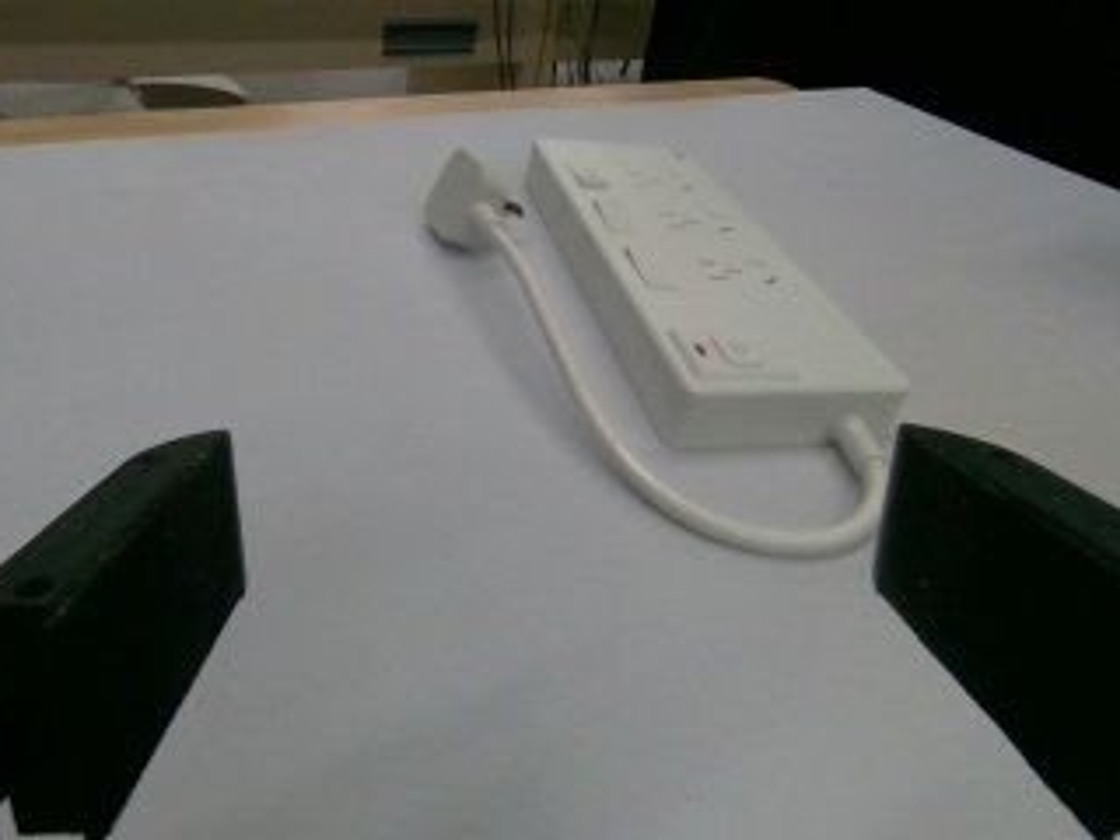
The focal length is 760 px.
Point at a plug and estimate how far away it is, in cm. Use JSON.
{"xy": [467, 183], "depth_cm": 32.8}
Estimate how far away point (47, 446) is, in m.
0.223
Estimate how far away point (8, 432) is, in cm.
22.5
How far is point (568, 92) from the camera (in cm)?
60.9
